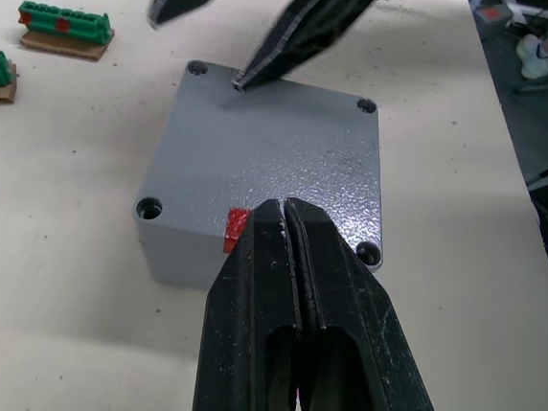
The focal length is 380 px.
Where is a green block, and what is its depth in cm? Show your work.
Location: (40, 17)
Edge pixels: (20, 15), (111, 30)
Size in pixels = √((111 - 20)² + (30 - 15)²) = 92 px
True size ≈ 5.0 cm
Depth = focal length · true size / size in pixels = 380 · 5.0 / 92 = 20.7 cm
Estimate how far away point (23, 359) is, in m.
0.13
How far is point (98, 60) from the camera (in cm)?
21.6
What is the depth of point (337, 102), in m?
0.14
